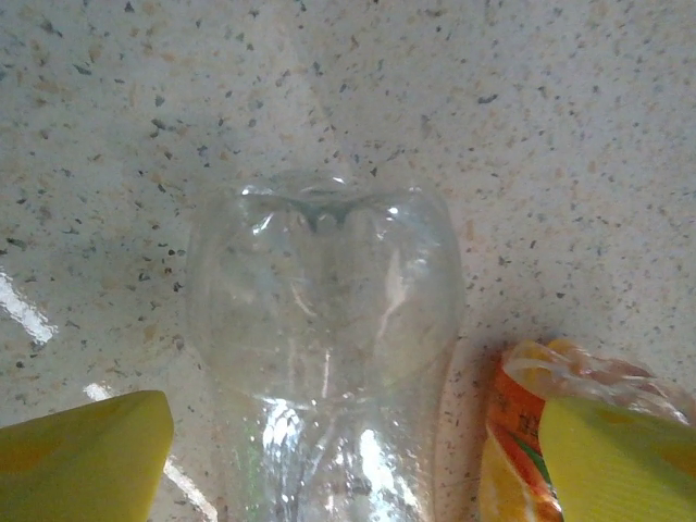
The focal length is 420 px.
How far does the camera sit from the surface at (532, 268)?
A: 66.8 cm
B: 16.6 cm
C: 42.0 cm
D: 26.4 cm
B
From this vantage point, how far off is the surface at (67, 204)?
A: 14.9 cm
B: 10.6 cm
B
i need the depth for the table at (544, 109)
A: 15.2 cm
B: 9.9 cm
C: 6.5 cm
A
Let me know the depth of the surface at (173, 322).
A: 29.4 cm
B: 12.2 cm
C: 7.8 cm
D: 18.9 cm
B
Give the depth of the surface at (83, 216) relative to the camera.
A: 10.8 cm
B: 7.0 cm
A
